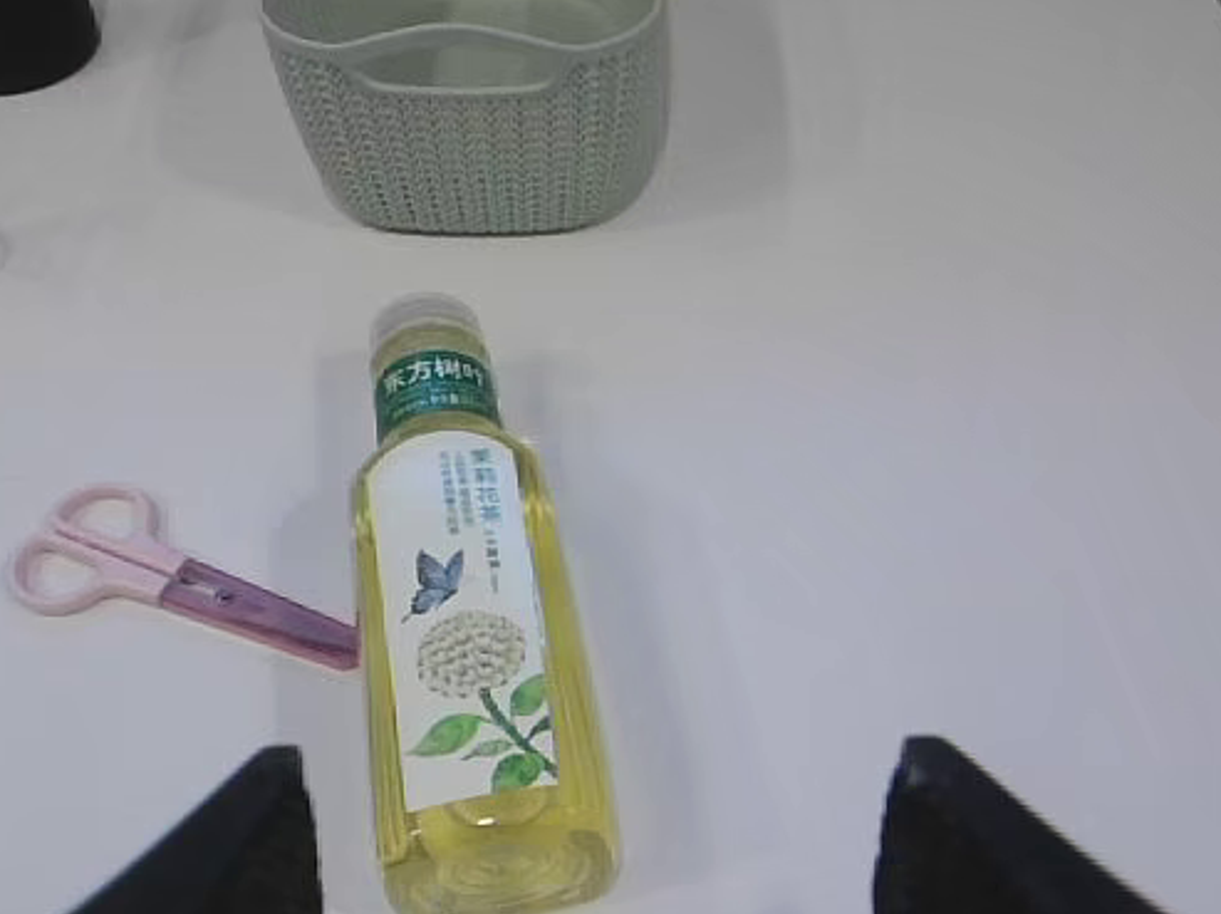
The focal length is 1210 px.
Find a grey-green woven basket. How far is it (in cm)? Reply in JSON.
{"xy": [466, 122], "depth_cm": 44.5}
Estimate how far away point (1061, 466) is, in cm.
43.1
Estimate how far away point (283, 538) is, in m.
0.41
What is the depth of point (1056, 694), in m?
0.38
